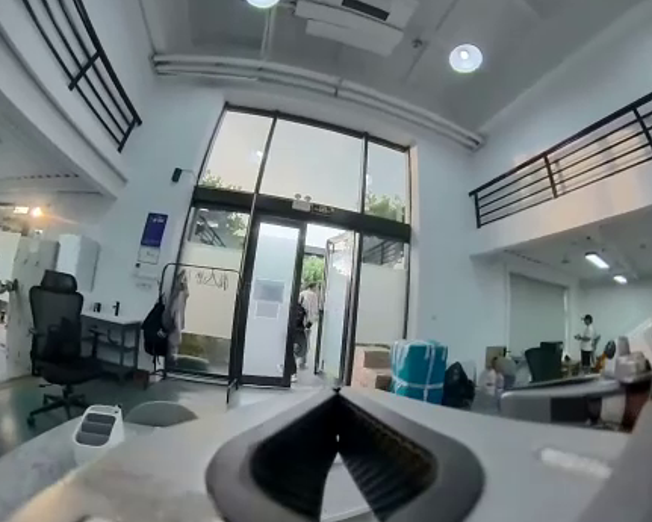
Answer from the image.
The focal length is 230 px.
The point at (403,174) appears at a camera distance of 146.7in.
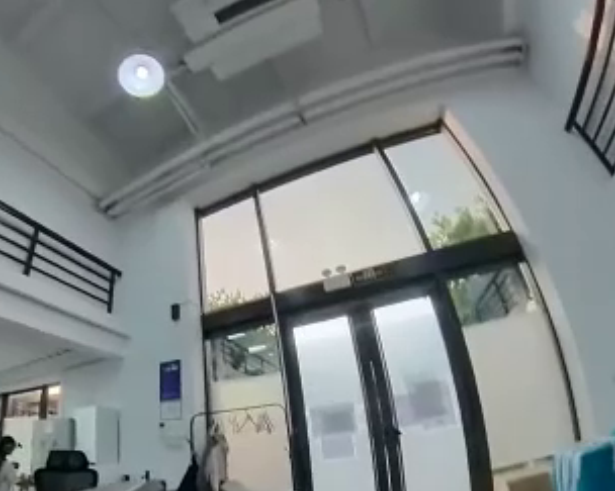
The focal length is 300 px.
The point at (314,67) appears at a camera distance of 162.6in.
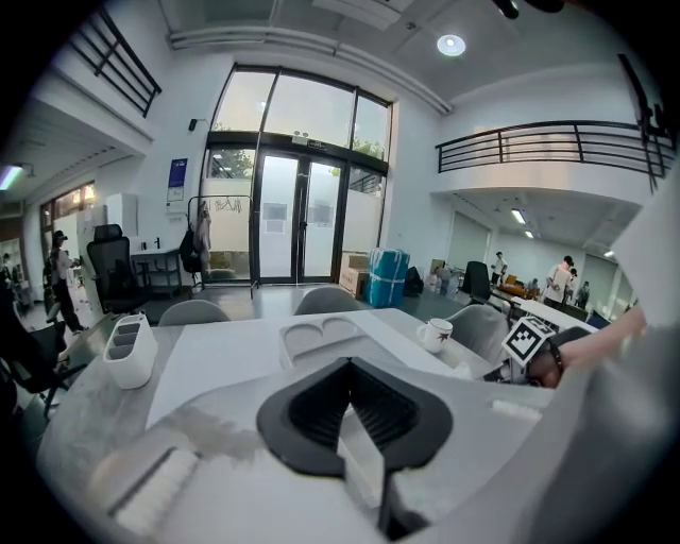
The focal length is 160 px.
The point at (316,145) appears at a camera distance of 86.7in.
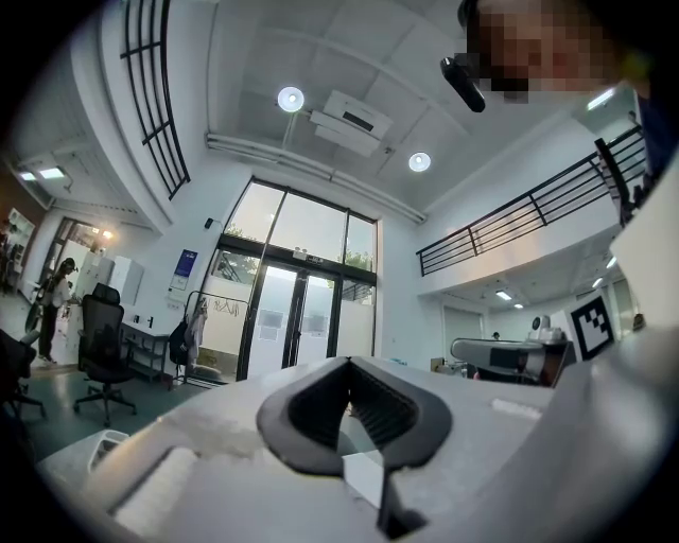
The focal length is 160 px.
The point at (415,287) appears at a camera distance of 143.4in.
